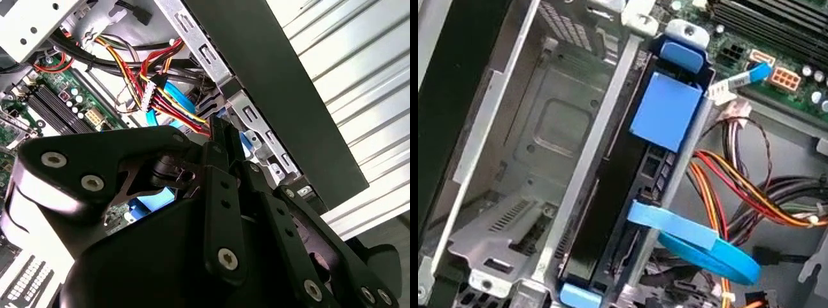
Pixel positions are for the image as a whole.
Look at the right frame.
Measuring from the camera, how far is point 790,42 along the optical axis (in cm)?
31.0

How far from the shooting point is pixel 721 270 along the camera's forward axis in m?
0.223

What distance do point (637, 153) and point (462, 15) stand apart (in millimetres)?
82

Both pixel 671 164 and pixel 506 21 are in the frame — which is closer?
pixel 506 21

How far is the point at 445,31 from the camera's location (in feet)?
0.523

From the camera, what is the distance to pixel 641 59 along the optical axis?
7.30 inches

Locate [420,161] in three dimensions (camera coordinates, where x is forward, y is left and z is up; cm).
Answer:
(16.3, 7.3, -0.3)

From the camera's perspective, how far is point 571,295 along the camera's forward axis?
18.0 cm

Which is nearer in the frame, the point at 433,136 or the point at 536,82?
the point at 433,136

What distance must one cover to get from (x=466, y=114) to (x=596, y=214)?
64mm

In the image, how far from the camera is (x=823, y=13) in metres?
0.305

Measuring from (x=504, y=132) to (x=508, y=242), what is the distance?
4.14 inches

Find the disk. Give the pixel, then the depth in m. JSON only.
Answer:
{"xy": [631, 187], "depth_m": 0.185}

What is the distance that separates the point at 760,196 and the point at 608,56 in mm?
135

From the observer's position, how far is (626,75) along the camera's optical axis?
18.1 cm

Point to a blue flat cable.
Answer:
(692, 242)

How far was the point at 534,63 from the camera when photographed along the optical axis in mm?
316

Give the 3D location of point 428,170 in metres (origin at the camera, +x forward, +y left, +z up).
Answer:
(0.163, 0.070, -0.006)

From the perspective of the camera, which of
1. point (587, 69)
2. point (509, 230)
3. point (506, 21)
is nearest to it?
point (506, 21)
